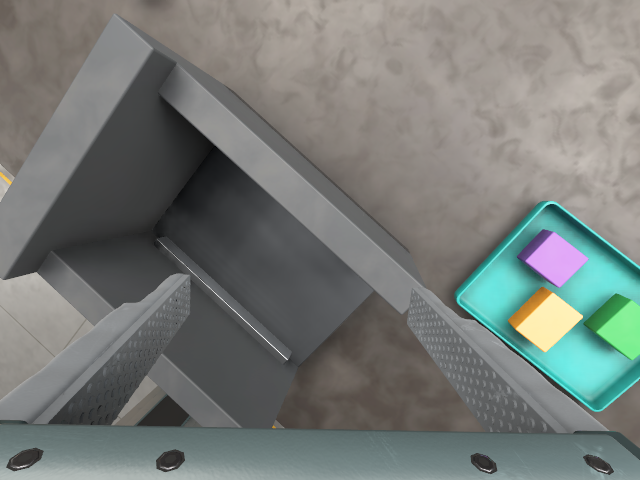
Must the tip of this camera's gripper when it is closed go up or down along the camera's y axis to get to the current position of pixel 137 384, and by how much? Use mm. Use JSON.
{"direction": "down", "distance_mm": 19}

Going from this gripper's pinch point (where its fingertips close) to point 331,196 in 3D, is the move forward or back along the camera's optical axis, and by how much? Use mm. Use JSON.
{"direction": "forward", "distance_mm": 100}

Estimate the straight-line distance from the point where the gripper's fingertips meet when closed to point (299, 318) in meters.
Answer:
0.256

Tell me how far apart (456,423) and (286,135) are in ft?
1.476

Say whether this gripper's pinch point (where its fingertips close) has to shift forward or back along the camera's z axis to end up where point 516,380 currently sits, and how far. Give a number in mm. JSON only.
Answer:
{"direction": "back", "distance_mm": 89}

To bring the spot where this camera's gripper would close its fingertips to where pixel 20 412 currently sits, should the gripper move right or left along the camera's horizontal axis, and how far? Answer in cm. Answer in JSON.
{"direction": "left", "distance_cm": 6.2}

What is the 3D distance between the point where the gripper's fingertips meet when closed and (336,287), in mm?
235

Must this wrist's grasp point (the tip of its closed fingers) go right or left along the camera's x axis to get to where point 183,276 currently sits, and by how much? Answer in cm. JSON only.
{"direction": "left", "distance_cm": 6.5}

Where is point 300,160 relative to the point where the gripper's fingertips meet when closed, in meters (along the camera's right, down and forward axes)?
(-0.010, -0.118, 0.155)

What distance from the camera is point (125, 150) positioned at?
0.305 m

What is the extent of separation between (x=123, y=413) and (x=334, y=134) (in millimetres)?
1682

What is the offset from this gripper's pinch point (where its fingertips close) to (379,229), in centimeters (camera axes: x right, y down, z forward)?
(7.5, -4.7, 17.6)

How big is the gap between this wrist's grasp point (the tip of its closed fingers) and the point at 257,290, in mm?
262

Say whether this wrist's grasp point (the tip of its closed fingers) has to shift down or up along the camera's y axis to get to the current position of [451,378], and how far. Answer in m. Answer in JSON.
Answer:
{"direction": "down", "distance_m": 0.025}

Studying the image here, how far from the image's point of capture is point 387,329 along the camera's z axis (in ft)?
1.537

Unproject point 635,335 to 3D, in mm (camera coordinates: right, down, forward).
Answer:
(355, 108, 390)

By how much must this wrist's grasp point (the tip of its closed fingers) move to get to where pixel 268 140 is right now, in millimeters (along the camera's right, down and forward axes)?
(-34, -122, 95)

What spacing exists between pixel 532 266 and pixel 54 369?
437 millimetres

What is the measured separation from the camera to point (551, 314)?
0.402 metres

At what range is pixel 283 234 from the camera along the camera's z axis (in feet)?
1.436
